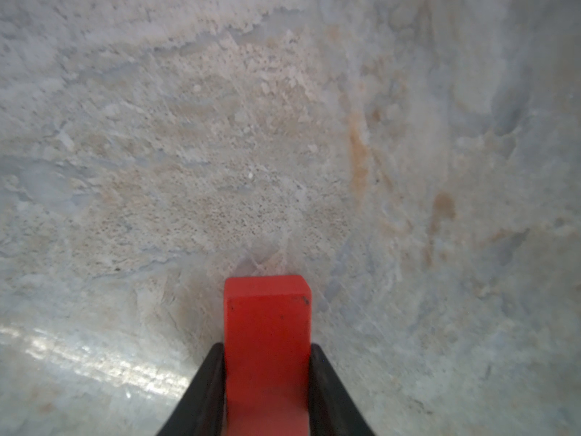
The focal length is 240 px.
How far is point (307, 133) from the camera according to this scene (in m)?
0.093

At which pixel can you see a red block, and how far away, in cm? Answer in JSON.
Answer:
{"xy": [267, 321], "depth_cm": 8.0}

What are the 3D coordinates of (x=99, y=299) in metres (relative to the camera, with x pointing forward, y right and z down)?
(0.084, -0.070, 0.028)

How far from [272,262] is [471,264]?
9.1 cm

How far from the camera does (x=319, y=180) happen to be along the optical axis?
3.81 inches

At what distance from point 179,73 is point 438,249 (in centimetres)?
12.2

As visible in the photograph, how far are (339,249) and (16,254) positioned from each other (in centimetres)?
11.7

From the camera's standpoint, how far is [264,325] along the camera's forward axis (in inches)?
3.16

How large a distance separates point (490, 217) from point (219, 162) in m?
0.119

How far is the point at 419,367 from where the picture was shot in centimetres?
11.9

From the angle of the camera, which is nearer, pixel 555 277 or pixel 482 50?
pixel 482 50

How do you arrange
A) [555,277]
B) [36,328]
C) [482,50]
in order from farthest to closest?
1. [555,277]
2. [482,50]
3. [36,328]

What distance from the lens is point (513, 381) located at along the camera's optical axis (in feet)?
0.435

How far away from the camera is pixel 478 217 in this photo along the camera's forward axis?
11.5 cm

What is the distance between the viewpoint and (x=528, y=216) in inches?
4.77

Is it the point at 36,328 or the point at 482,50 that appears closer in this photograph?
the point at 36,328

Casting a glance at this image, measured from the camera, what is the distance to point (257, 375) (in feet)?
0.269

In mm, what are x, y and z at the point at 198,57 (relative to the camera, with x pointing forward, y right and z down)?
(81, -32, -51)
